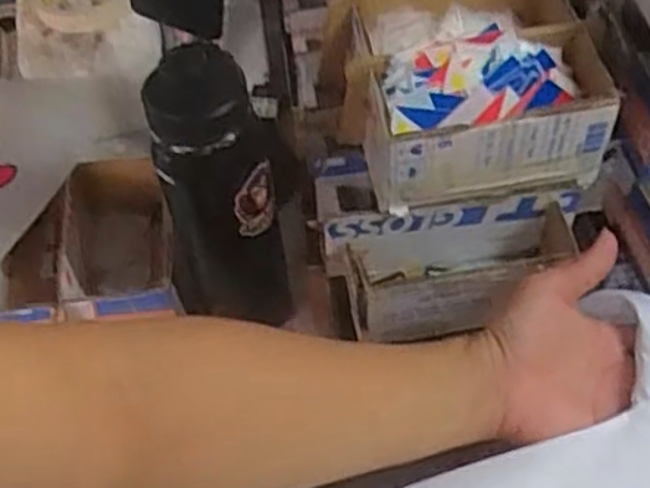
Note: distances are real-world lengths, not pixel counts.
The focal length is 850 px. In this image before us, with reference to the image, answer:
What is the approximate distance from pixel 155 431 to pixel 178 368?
1.22 inches

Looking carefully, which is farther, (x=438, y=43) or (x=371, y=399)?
(x=438, y=43)

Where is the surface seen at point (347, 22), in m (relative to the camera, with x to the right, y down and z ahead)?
(0.017, -0.166, 0.642)

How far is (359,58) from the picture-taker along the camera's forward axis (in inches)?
23.26

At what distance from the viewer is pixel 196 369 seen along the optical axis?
397mm

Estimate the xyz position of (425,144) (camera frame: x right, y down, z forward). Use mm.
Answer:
(63, -62, 533)

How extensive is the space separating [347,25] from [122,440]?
0.387m

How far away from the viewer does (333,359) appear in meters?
0.446

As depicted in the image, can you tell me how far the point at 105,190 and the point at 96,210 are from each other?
0.030 metres

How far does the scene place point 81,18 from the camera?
823 millimetres

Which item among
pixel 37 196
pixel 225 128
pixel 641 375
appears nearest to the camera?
pixel 641 375

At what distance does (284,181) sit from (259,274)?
0.429 feet

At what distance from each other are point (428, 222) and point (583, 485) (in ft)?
0.713

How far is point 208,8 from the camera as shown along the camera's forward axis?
26.91 inches

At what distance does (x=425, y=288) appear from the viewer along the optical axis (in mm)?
568

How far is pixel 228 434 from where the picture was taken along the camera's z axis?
39.5cm

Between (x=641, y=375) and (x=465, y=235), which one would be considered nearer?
(x=641, y=375)

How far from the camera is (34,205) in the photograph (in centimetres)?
70.7

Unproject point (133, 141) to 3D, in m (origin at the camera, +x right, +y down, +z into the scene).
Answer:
(-0.201, -0.107, 0.895)

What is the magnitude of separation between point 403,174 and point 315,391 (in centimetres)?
18.3

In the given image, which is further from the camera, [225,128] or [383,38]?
[383,38]

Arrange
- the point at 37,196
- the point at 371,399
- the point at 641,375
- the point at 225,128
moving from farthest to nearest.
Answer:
1. the point at 37,196
2. the point at 225,128
3. the point at 641,375
4. the point at 371,399

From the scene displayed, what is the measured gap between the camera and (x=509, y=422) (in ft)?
1.586
